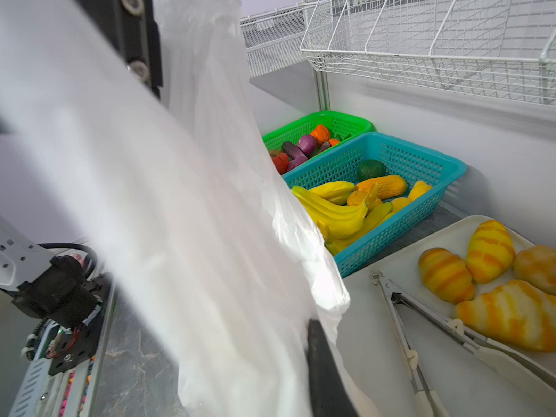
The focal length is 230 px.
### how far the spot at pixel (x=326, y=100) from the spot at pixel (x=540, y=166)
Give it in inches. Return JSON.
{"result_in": 24.2}

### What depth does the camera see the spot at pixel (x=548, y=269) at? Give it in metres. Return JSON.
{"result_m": 0.287}

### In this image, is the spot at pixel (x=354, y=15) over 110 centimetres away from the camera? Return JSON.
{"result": false}

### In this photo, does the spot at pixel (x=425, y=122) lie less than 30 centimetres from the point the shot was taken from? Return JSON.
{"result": false}

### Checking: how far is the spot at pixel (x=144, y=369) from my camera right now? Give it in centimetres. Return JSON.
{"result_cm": 42.0}

